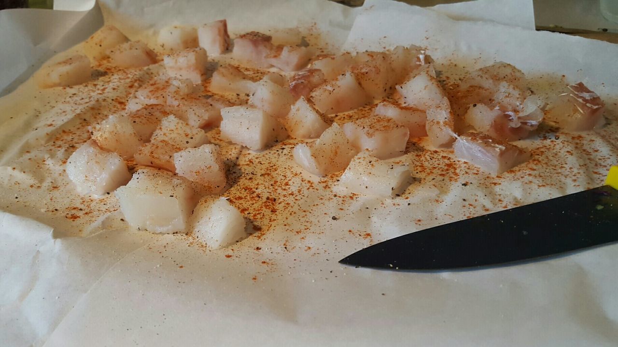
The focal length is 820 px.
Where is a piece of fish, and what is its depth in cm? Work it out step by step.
Location: (158, 201)
Opposite edges: (116, 196), (195, 204)
Apparent span = √((195 − 116)² + (204 − 196)²) = 79 px
Actual span ≈ 3.6 cm
Depth = focal length × actual span / apparent span = 820 × 3.6 / 79 = 37.4 cm
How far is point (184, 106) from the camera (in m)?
0.456
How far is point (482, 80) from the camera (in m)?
0.455
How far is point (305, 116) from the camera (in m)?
0.440
